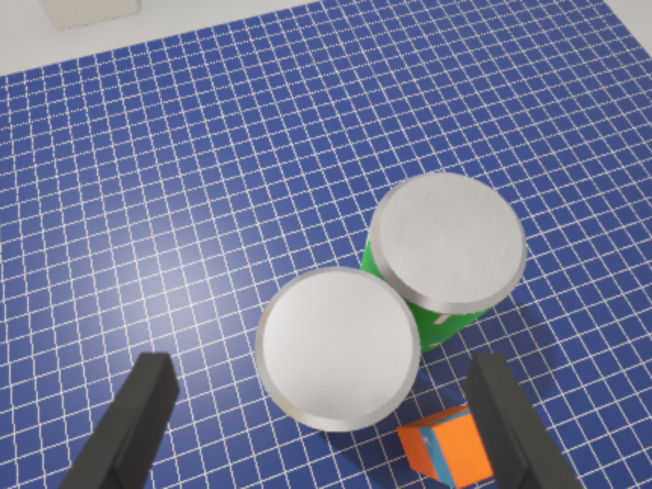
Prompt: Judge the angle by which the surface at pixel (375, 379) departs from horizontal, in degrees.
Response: 0 deg

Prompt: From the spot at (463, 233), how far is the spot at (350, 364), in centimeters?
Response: 8 cm

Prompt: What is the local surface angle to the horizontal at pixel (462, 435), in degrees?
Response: 0 deg

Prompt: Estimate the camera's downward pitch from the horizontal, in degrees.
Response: 65 deg

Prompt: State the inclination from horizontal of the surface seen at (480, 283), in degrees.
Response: 0 deg

